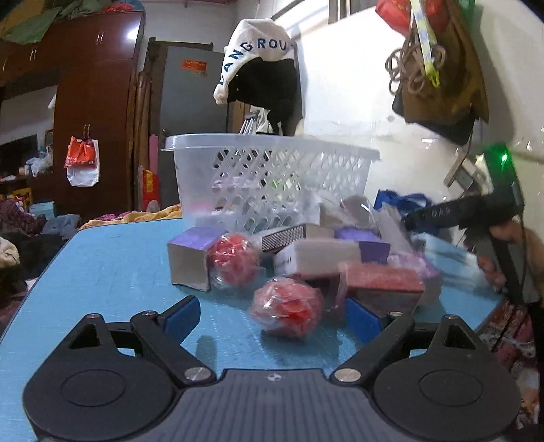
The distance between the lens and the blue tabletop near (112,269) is twenty-two centimetres.
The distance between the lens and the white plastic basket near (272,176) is twenty-seven centimetres.
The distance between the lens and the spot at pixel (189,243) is nineteen centimetres.
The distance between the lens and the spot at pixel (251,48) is one hundred eleven centimetres.
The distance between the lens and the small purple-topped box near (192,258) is nineteen centimetres.
